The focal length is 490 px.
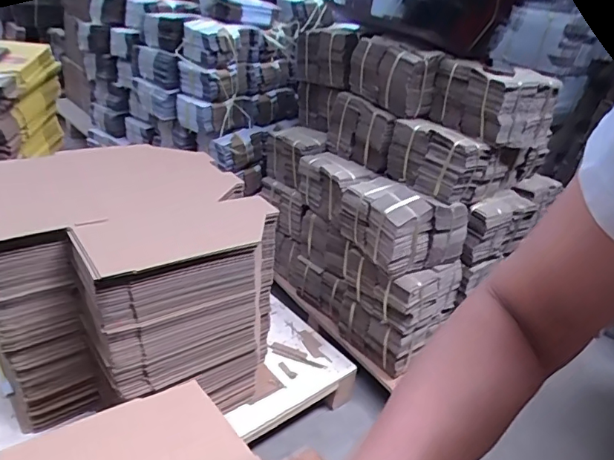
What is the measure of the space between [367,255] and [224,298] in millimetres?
504

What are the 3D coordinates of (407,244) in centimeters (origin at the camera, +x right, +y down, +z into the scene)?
(27.2, 3.9, 132.8)

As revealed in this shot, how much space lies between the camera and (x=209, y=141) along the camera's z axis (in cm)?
191.5

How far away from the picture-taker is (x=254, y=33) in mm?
2010

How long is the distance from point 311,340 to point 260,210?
511mm

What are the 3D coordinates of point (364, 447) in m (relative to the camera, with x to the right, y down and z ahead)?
(0.036, 0.135, 0.305)

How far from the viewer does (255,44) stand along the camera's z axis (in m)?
2.007

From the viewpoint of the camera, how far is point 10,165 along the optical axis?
119.3 cm

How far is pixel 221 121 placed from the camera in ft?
6.227

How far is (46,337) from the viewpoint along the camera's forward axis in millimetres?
1050

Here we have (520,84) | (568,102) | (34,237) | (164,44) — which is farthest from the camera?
(568,102)

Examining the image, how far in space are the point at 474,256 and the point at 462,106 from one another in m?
0.439

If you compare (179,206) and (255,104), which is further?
(255,104)

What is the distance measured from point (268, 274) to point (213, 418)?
773mm

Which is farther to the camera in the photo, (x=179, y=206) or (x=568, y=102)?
(x=568, y=102)

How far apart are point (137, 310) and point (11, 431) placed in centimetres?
53.9

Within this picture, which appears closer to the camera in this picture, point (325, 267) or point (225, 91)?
point (325, 267)

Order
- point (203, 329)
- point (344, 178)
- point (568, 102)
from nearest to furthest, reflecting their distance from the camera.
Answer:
1. point (203, 329)
2. point (344, 178)
3. point (568, 102)

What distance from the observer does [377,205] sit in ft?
4.448

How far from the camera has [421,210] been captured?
1.316 meters

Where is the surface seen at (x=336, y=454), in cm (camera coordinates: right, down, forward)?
(8.8, 66.7, 146.5)

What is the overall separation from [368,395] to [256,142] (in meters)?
1.039

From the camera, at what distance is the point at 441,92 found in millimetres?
1465
